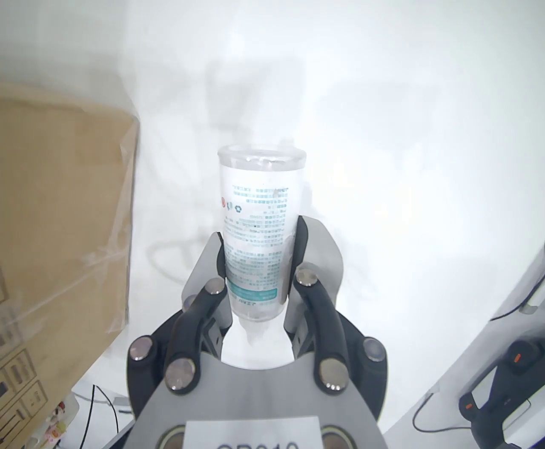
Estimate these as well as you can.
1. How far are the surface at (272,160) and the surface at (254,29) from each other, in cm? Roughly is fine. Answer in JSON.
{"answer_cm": 11}
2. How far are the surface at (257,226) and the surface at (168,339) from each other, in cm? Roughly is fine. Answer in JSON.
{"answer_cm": 6}
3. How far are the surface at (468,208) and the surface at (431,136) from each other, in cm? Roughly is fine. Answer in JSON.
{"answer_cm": 7}
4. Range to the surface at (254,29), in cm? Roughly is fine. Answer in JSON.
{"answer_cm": 13}
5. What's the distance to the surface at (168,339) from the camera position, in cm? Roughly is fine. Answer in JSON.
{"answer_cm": 7}
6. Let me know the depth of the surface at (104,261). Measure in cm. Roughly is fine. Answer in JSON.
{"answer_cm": 16}
